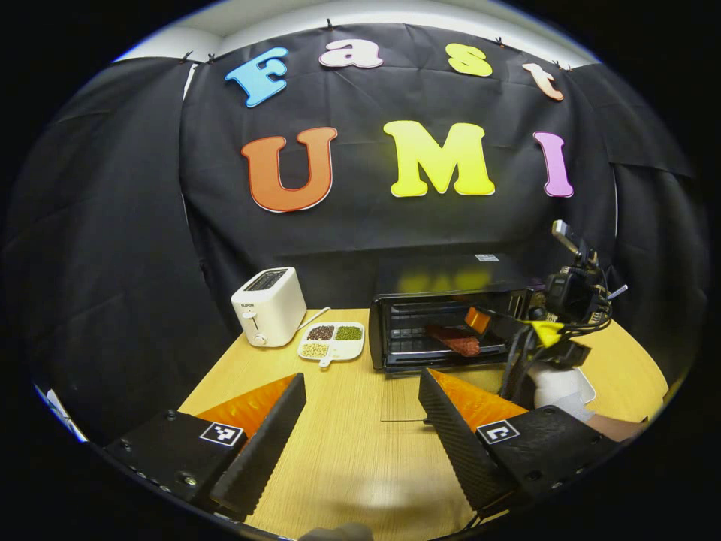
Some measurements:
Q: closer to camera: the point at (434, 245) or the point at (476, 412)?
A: the point at (476, 412)
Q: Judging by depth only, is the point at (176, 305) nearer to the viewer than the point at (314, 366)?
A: no
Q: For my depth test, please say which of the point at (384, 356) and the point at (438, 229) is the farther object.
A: the point at (438, 229)
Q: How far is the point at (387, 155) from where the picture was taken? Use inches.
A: 25 inches
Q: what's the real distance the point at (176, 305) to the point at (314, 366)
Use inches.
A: 20 inches
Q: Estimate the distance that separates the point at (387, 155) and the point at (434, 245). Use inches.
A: 13 inches
